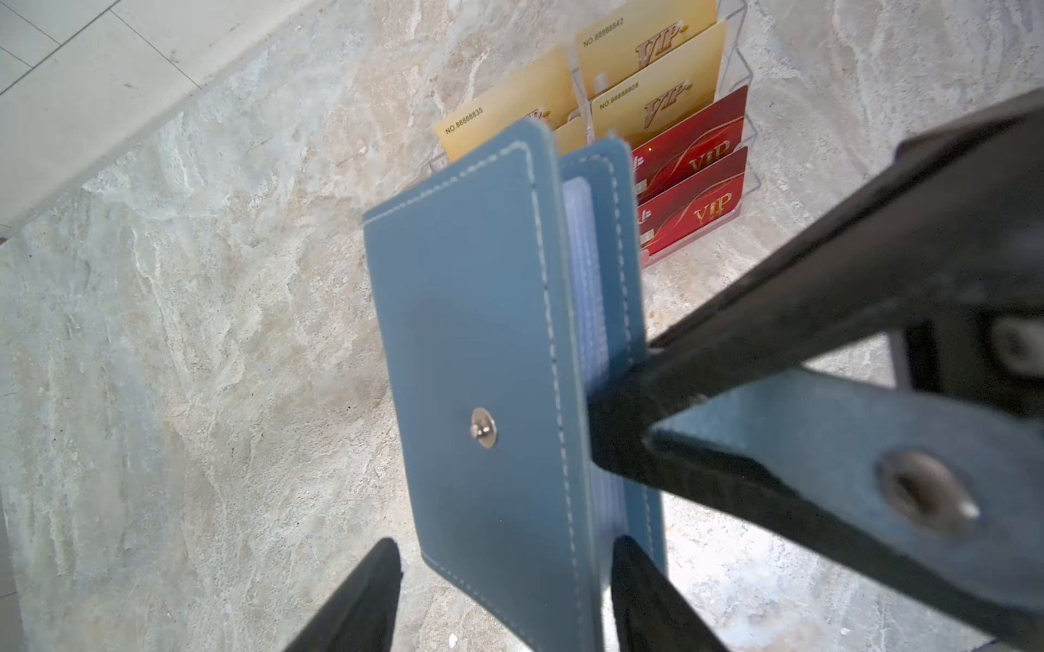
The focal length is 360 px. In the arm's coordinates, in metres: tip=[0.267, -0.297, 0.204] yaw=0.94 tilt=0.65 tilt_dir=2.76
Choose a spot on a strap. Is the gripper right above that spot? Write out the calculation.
Strap: pixel (847, 451)
Where the gripper would land: (545, 458)
Error right in the picture: about 0.060 m
Error up in the picture: about 0.029 m
Picture right, in the arm's axes = (cos(yaw), sin(yaw)) = (cos(0.94), sin(0.94)) = (0.590, 0.808)
Picture up, in the arm's axes = (-sin(yaw), cos(yaw)) = (-0.808, 0.590)
Move = error right * picture right + error up * picture up = 0.060 * (0.590, 0.808) + 0.029 * (-0.808, 0.590) = (0.012, 0.066) m
Goal = tip + move = (0.267, -0.297) + (0.012, 0.066) = (0.279, -0.231) m
Length of the move = sqrt(0.012^2 + 0.066^2) = 0.067 m
Lined up (within 0.02 m)? 0.067 >= 0.02, so no
